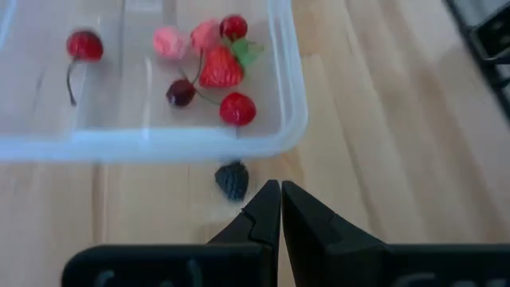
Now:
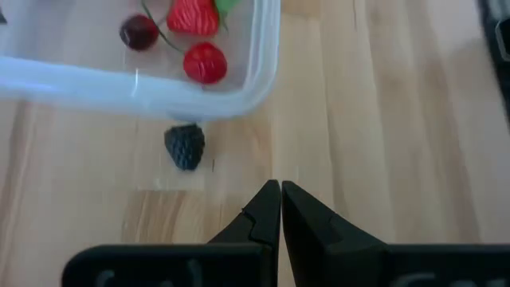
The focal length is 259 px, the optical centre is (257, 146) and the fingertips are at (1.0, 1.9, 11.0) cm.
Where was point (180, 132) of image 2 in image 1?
[229, 170]
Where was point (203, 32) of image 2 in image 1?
[231, 84]
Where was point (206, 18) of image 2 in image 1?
[233, 73]
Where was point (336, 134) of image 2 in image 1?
[357, 155]
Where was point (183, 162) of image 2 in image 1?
[234, 195]
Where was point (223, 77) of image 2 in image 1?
[254, 119]
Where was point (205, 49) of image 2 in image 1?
[236, 98]
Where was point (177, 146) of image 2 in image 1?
[228, 182]
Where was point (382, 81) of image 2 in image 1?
[386, 100]
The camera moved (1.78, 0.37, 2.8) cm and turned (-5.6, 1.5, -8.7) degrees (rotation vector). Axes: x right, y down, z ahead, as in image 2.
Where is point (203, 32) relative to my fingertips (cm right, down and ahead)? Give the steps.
Same point in image 1: (231, 84)
Lens distortion: small
Corrected for the turn = (231, 84) rotated by (5.6, -1.5, 8.7) degrees = (235, 53)
Shift in x = 235 − 203 = 32 px
Pixels from centre = 235 − 257 = -22 px
Depth = (focal length × move right − pixels from centre × move ahead) / shift = (259 × 1.78 − (-22) × 2.8) / 32 = (461.02 − (-61.6)) / 32 = 522.62 / 32 = 16.3 cm
Right of the camera = (x − centre x) × depth / focal length = (203 − 257) × 16.3 / 259 = -3.4 cm
Down from the camera = (y − centre y) × depth / focal length = (32 − 146) × 16.3 / 259 = -7.2 cm
Offset = (right, down, depth) − fingertips = (-3.4, -7.2, 16.3) − (1.0, 1.9, 11.0) = (-4.4, -9.1, 5.3) cm
Would the fingertips close on that exact spot? no
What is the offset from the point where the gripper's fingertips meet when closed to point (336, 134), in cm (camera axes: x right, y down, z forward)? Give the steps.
Same point in image 1: (357, 155)
Lens distortion: small, but the point shifts too little to triangulate reliably
Depth ≈ 19.0 cm
Right of the camera = (x − centre x) × depth / focal length = (336 − 257) × 19.0 / 259 = 5.8 cm
Down from the camera = (y − centre y) × depth / focal length = (134 − 146) × 19.0 / 259 = -0.9 cm
Offset = (right, down, depth) − fingertips = (5.8, -0.9, 19.0) − (1.0, 1.9, 11.0) = (4.8, -2.8, 8.0) cm
Would the fingertips close on that exact spot? no
